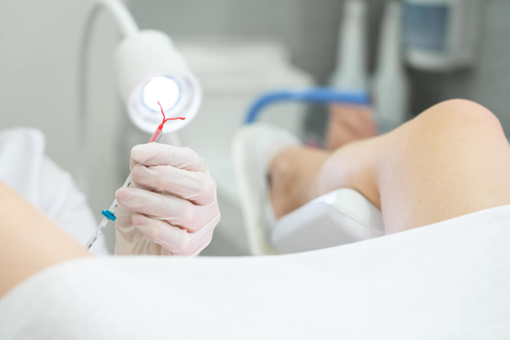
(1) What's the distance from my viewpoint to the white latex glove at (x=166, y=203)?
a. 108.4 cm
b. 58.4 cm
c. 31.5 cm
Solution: b
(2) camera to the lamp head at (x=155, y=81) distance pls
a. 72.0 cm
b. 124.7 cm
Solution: a
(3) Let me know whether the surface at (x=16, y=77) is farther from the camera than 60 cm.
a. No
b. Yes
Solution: b
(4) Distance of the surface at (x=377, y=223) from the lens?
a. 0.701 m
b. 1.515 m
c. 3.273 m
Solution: a
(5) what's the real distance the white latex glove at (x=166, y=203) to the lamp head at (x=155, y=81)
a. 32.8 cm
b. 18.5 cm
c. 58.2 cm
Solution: b
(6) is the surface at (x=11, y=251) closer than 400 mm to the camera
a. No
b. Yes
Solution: a
